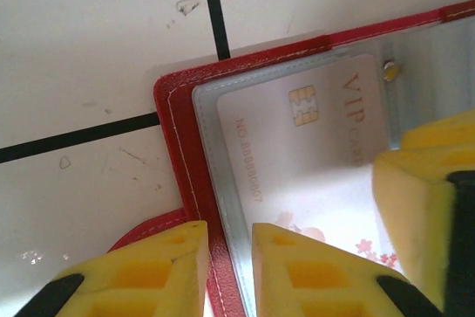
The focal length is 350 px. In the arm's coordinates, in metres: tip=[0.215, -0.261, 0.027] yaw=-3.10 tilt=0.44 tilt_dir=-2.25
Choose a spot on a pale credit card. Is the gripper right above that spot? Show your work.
Pale credit card: pixel (296, 145)
Where the gripper would land: (218, 220)
Error right in the picture: about 0.025 m
Error up in the picture: about 0.023 m
Picture right, in the arm's axes = (cos(yaw), sin(yaw)) = (cos(-3.10), sin(-3.10)) = (-0.999, -0.042)
Picture up, in the arm's axes = (-sin(yaw), cos(yaw)) = (0.042, -0.999)
Move = error right * picture right + error up * picture up = 0.025 * (-0.999, -0.042) + 0.023 * (0.042, -0.999) = (-0.024, -0.024) m
Goal = tip + move = (0.215, -0.261) + (-0.024, -0.024) = (0.191, -0.285) m
Distance to move = sqrt((-0.024)^2 + (-0.024)^2) = 0.034 m
Lined up (within 0.02 m)? 0.034 >= 0.02, so no
